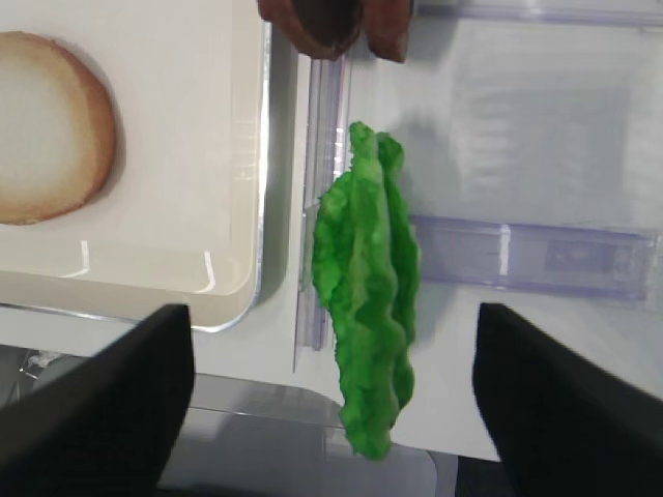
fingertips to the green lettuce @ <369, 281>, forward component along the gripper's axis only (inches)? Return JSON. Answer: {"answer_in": 0.6}
